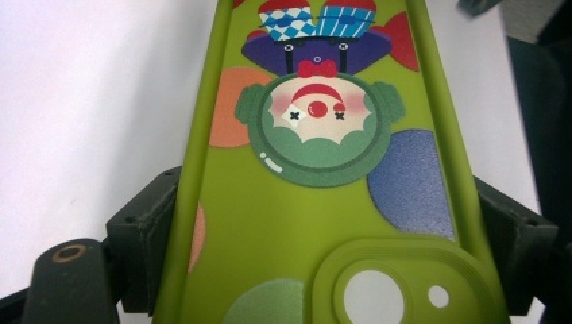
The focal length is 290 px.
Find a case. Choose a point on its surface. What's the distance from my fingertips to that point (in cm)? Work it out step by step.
Where the fingertips would meet: pixel (310, 181), depth ≈ 11.4 cm
Case: pixel (304, 223), depth ≈ 6.9 cm
Ahead = object depth − fingertip depth = 6.9 − 11.4 = -4.5 cm
Right of the fingertips ≈ -0.5 cm
Down from the fingertips ≈ 0.7 cm
Total distance = √(ahead² + right² + down²) = √((-4.5)² + (-0.5)² + 0.7²) = 4.6 cm
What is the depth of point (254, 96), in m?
0.084
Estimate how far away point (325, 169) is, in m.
0.074
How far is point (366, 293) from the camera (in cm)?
6.1
